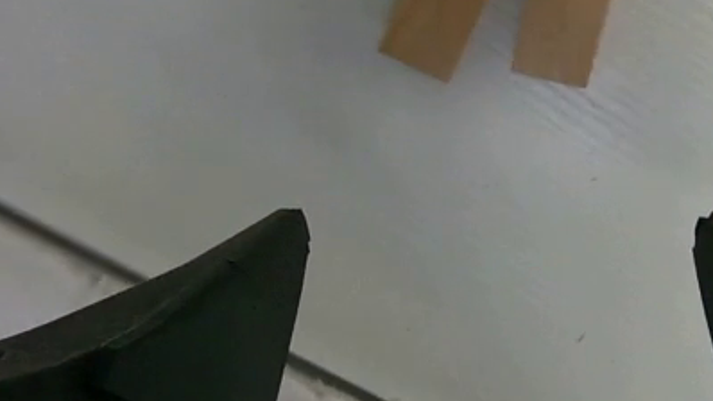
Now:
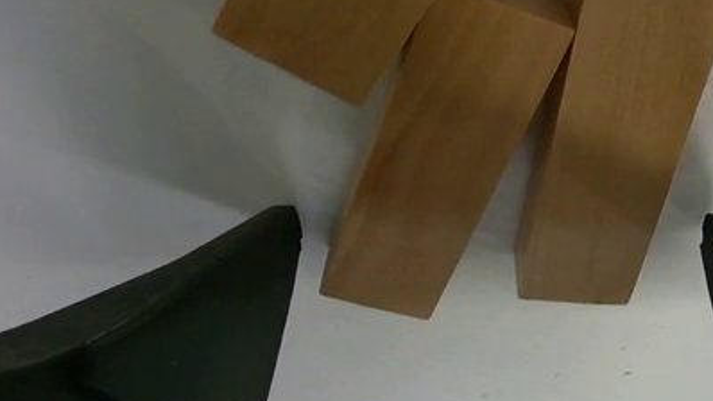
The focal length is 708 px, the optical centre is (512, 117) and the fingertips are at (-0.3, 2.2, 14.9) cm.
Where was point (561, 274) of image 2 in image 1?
[541, 49]
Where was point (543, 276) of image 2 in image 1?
[530, 49]
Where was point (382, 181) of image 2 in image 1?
out of view
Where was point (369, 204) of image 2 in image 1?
out of view
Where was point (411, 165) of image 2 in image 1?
out of view
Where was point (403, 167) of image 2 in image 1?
out of view
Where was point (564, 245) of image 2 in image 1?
[544, 25]
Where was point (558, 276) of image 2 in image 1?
[539, 50]
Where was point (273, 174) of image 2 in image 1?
out of view
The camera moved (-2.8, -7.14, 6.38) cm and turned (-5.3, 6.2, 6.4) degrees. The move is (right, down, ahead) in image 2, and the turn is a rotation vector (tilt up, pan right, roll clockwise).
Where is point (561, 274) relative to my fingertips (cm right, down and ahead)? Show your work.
In image 1: (541, 49)
Lens distortion: small
Without the rotation = (541, 49) rotated by (5.3, -6.2, -6.4) degrees = (453, -17)
Shift in y = -17 − 274 = -291 px
Pixels from centre = -17 − 117 = -134 px
Depth = (focal length × move down − pixels from centre × move ahead) / shift = (708 × (-7.14) − (-134) × 6.38) / (-291) = (-5055.12 − (-854.92)) / (-291) = -4200.2 / (-291) = 14.4 cm
Right of the camera = (x − centre x) × depth / focal length = (561 − 512) × 14.4 / 708 = 1.0 cm
Down from the camera = (y − centre y) × depth / focal length = (274 − 117) × 14.4 / 708 = 3.2 cm
Offset = (right, down, depth) − fingertips = (1.0, 3.2, 14.4) − (-0.3, 2.2, 14.9) = (1.3, 1.0, -0.5) cm
Between the fingers? yes
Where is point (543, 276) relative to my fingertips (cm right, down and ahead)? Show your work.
In image 1: (530, 49)
Lens distortion: small
Without the rotation = (530, 49) rotated by (5.3, -6.2, -6.4) degrees = (442, -15)
Shift in y = -15 − 276 = -291 px
Pixels from centre = -15 − 117 = -132 px
Depth = (focal length × move down − pixels from centre × move ahead) / shift = (708 × (-7.14) − (-132) × 6.38) / (-291) = (-5055.12 − (-842.16)) / (-291) = -4212.96 / (-291) = 14.5 cm
Right of the camera = (x − centre x) × depth / focal length = (543 − 512) × 14.5 / 708 = 0.6 cm
Down from the camera = (y − centre y) × depth / focal length = (276 − 117) × 14.5 / 708 = 3.3 cm
Offset = (right, down, depth) − fingertips = (0.6, 3.3, 14.5) − (-0.3, 2.2, 14.9) = (0.9, 1.1, -0.4) cm
Between the fingers? yes
